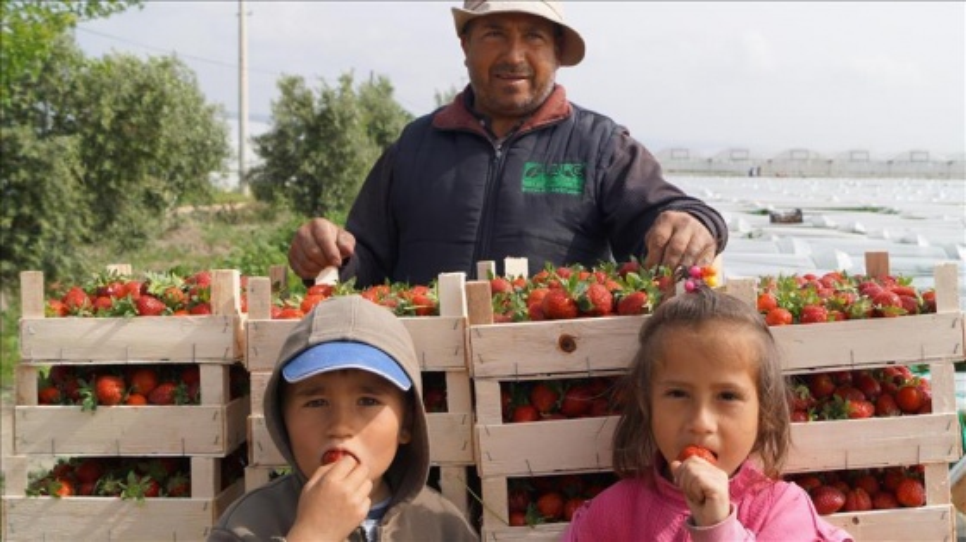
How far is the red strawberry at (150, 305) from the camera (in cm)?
270.3
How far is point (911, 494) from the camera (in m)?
2.484
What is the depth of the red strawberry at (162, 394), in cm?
267.2
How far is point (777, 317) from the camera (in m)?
2.438
